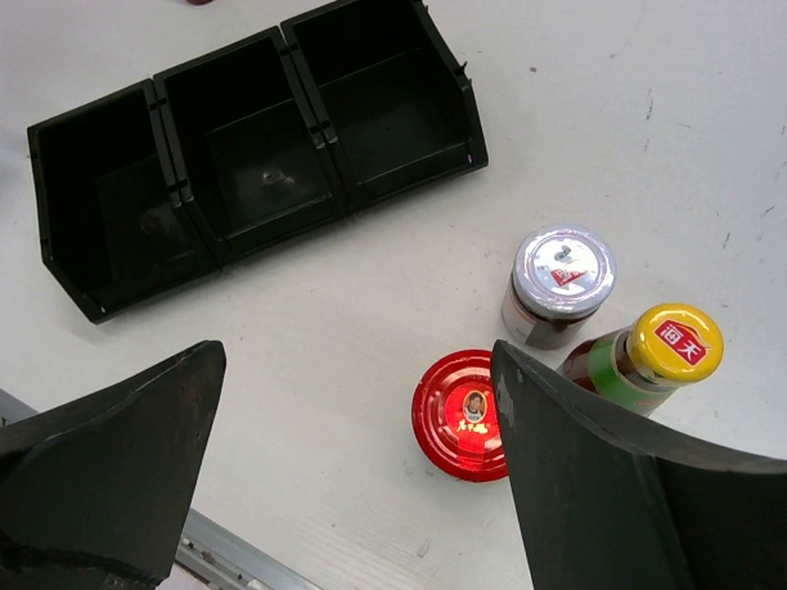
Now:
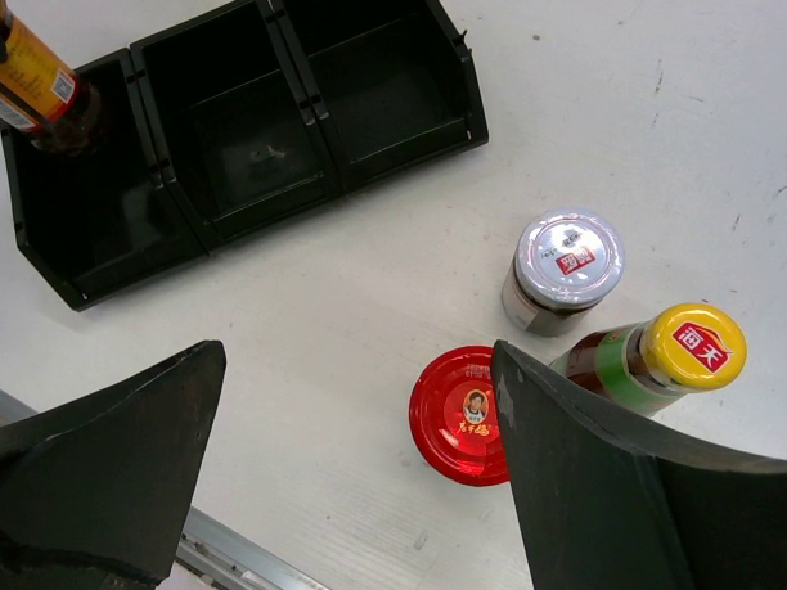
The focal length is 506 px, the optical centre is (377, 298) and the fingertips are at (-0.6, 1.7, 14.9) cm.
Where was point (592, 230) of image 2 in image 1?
[585, 244]
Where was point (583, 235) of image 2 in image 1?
[576, 249]
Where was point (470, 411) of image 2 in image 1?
[470, 410]
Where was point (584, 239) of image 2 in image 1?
[578, 253]
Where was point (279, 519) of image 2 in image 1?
[285, 528]
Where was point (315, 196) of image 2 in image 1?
[323, 215]
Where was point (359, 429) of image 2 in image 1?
[364, 439]
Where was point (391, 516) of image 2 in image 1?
[395, 524]
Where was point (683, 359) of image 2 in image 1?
[665, 354]
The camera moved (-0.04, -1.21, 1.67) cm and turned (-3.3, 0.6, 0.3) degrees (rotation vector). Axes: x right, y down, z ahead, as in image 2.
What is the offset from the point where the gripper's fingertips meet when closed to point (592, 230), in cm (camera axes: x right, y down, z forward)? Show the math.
In image 1: (585, 244)
Lens distortion: small
Corrected for the turn = (585, 244) rotated by (3.3, -0.6, -0.3) degrees = (580, 214)
Parallax in y = 214 - 230 = -16 px
Pixels from centre = 214 - 298 = -84 px
Depth = (focal length * move down - pixels from centre * move ahead) / parallax = (506 * (-1.21) - (-84) * 1.67) / (-16) = (-612.26 - (-140.28)) / (-16) = -471.98 / (-16) = 29.5 cm
Right of the camera = (x - centre x) * depth / focal length = (592 - 377) * 29.5 / 506 = 12.5 cm
Down from the camera = (y - centre y) * depth / focal length = (230 - 298) * 29.5 / 506 = -4.0 cm
Offset = (right, down, depth) - fingertips = (12.5, -4.0, 29.5) - (-0.6, 1.7, 14.9) = (13.1, -5.7, 14.6) cm
Would the fingertips close on that exact spot? no
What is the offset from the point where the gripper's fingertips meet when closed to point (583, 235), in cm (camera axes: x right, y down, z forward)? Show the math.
In image 1: (576, 249)
Lens distortion: small
Corrected for the turn = (576, 249) rotated by (3.3, -0.6, -0.3) degrees = (571, 219)
Parallax in y = 219 - 235 = -16 px
Pixels from centre = 219 - 298 = -79 px
Depth = (focal length * move down - pixels from centre * move ahead) / parallax = (506 * (-1.21) - (-79) * 1.67) / (-16) = (-612.26 - (-131.93)) / (-16) = -480.33 / (-16) = 30.0 cm
Right of the camera = (x - centre x) * depth / focal length = (583 - 377) * 30.0 / 506 = 12.2 cm
Down from the camera = (y - centre y) * depth / focal length = (235 - 298) * 30.0 / 506 = -3.7 cm
Offset = (right, down, depth) - fingertips = (12.2, -3.7, 30.0) - (-0.6, 1.7, 14.9) = (12.8, -5.4, 15.1) cm
Would the fingertips close on that exact spot? no
